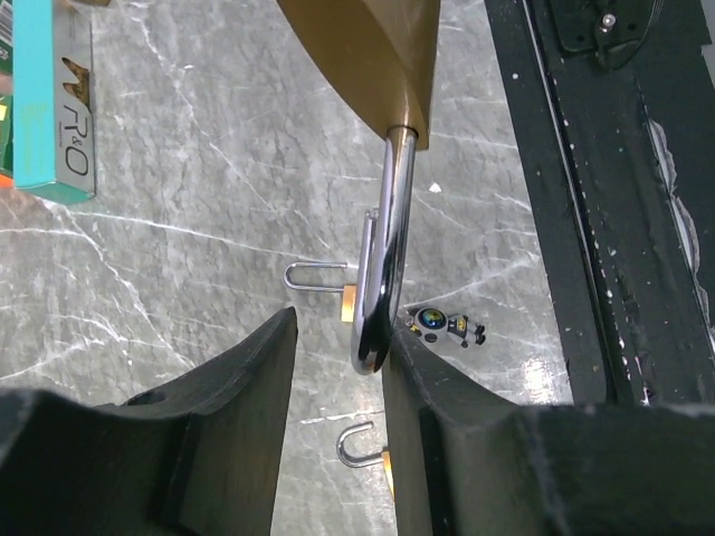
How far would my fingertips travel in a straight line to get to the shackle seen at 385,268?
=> 0.047 m
